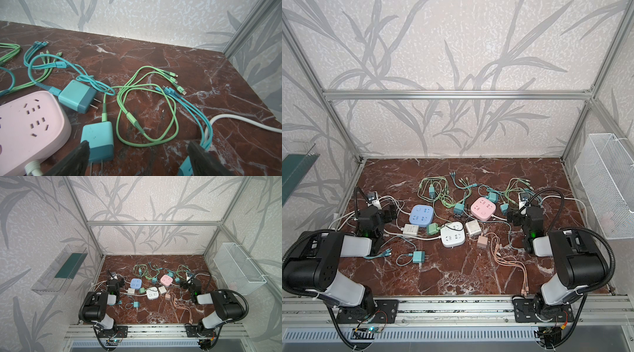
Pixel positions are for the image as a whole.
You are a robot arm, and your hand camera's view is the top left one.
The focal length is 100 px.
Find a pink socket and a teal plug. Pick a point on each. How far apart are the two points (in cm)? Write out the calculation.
Pink socket: at (30, 121), depth ≈ 13.4 cm
Teal plug: at (98, 137), depth ≈ 13.4 cm
Offset across the image ≈ 9.3 cm
Depth offset = 13.4 - 13.4 = 0.0 cm
Distance = √(offset across the image² + depth offset²) = √(9.3² + 0.0²) = 9.3 cm
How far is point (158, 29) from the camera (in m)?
0.39
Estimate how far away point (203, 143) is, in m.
0.15
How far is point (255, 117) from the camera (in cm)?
21.0
